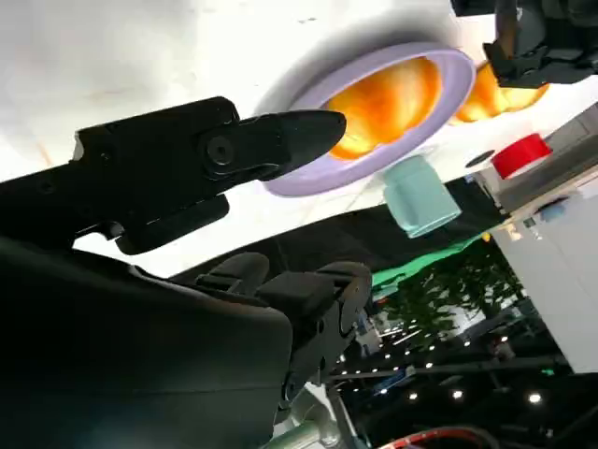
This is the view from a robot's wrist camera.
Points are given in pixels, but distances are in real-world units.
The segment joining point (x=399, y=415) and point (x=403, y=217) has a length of 215.4 inches.
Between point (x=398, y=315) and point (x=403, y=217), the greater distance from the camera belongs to point (x=398, y=315).
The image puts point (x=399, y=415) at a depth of 200.8 inches.
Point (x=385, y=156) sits 15.6 inches from the camera.
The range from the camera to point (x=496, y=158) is 27.7 inches.
